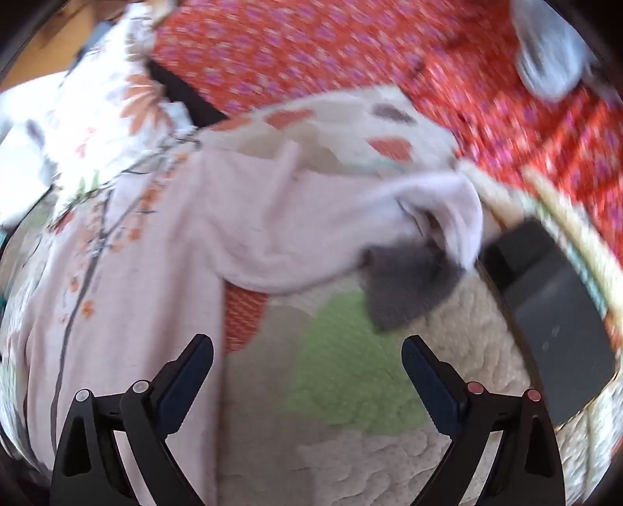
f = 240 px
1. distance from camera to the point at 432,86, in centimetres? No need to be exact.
I'd say 31 centimetres.
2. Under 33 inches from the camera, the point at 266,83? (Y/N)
Y
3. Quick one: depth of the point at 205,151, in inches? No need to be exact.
About 14 inches.
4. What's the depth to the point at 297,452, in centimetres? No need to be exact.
It's roughly 9 centimetres from the lens.
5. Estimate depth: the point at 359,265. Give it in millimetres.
Maybe 174 millimetres.
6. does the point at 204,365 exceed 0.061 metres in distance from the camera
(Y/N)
Y
